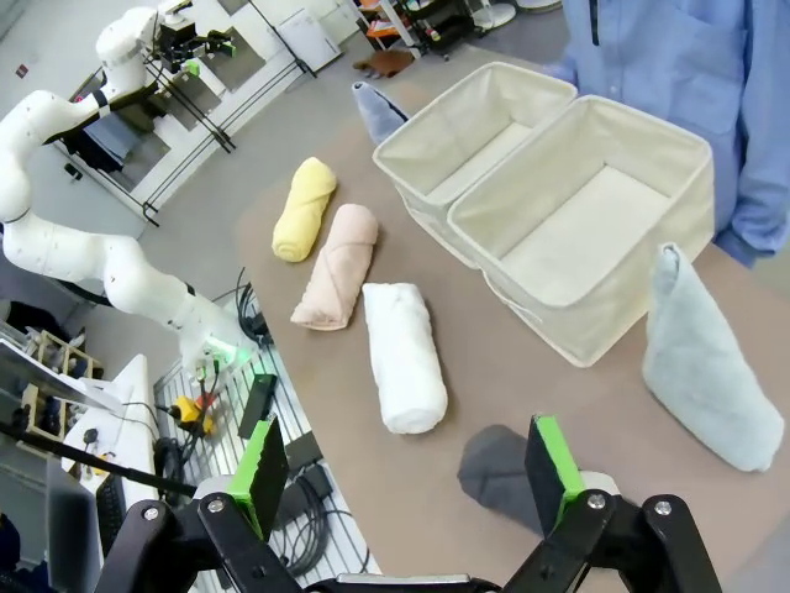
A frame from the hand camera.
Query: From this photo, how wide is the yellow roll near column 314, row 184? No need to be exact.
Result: Something like 0.08 m.
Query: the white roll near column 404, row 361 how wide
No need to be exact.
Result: 0.08 m or so.
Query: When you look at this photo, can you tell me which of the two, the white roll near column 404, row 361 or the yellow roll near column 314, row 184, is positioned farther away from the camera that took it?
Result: the yellow roll
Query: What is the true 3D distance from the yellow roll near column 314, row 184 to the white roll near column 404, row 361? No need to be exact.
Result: approx 0.50 m
